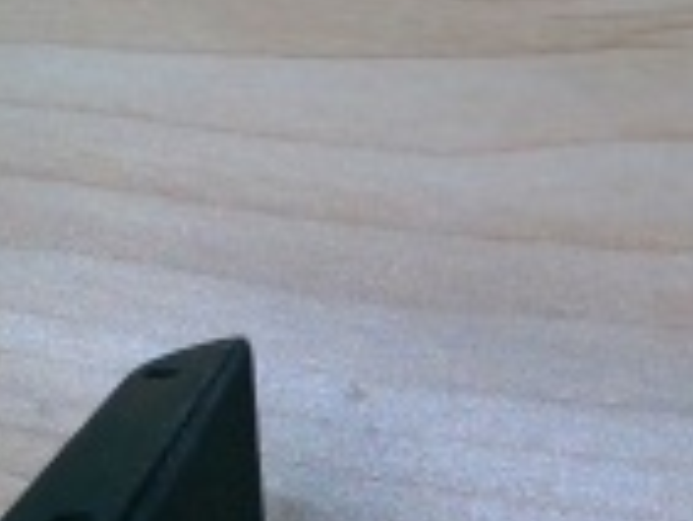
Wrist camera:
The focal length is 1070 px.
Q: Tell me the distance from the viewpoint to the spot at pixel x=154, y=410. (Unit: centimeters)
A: Approx. 8.1 centimeters.
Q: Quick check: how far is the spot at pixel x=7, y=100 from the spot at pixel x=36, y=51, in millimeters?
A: Approx. 9 millimeters.
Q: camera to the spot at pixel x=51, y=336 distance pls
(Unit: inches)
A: Approx. 4.9 inches.
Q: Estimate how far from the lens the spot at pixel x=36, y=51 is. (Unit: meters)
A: Approx. 0.149 meters.
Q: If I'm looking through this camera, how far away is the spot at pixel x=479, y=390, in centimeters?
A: Approx. 11.4 centimeters.
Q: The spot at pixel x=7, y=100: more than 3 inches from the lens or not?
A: Yes.
